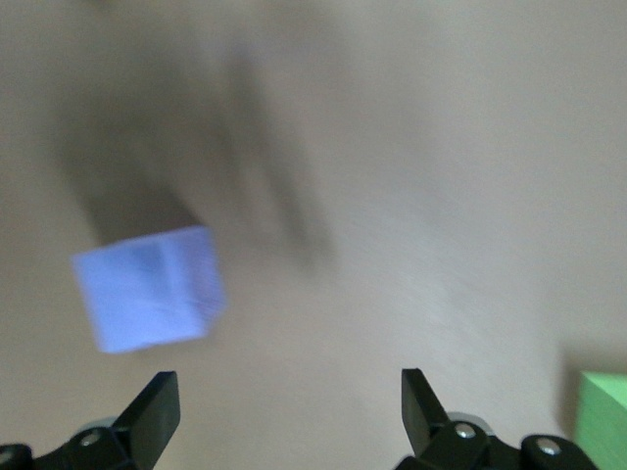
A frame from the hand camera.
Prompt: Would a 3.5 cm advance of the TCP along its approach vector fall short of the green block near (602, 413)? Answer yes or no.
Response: yes

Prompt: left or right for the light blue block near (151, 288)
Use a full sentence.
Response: The light blue block near (151, 288) lies to the gripper's left.

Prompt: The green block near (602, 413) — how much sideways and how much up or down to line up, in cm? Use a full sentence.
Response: Aligning the claw with the green block near (602, 413) in the tool frame takes 20.8 cm right and 7.2 cm down.

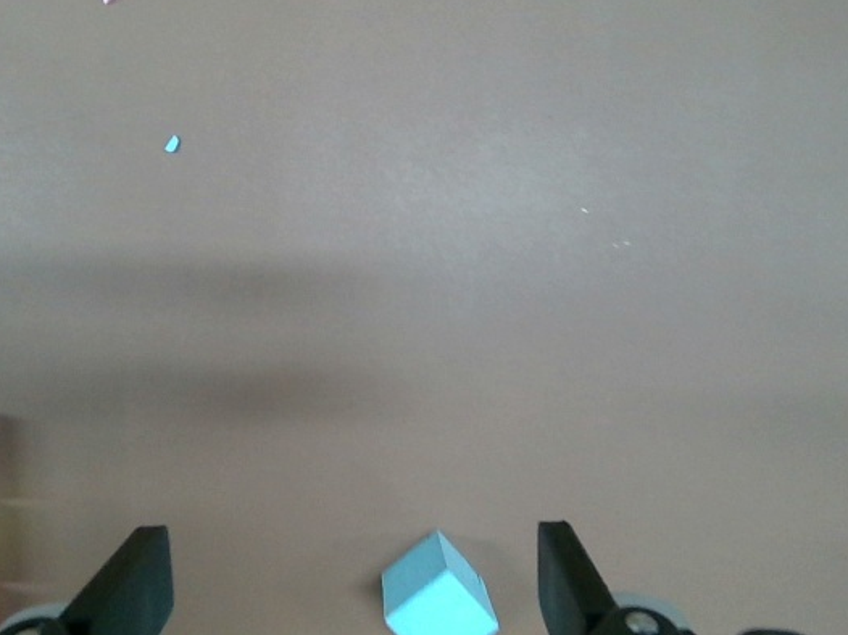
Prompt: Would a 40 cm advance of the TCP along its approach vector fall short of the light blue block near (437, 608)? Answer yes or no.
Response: no

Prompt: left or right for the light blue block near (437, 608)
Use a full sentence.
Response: The light blue block near (437, 608) lies to the gripper's right.

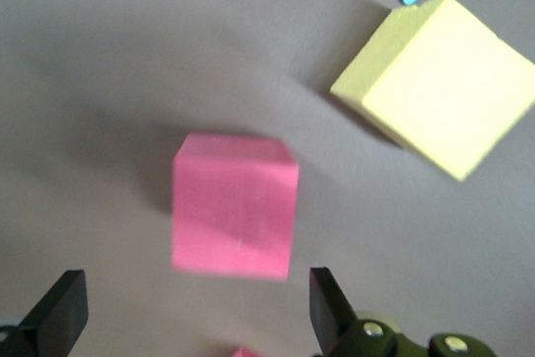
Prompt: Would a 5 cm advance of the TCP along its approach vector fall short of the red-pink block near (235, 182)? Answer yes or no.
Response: no

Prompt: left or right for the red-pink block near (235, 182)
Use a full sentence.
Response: The red-pink block near (235, 182) lies to the gripper's right.

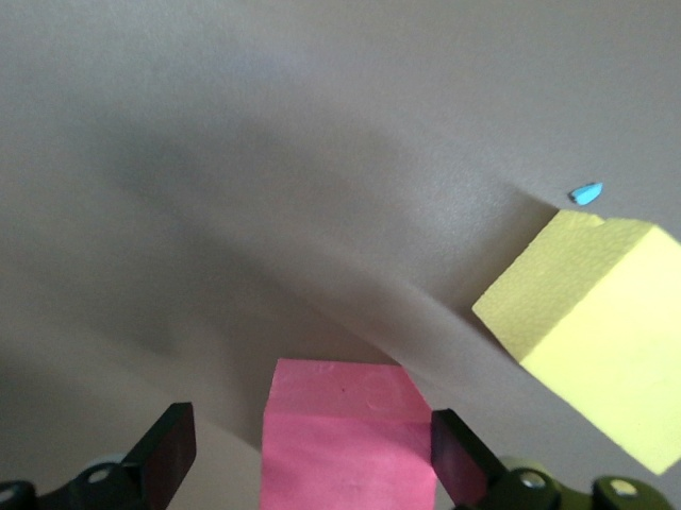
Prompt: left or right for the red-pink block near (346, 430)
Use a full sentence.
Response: The red-pink block near (346, 430) lies to the gripper's right.

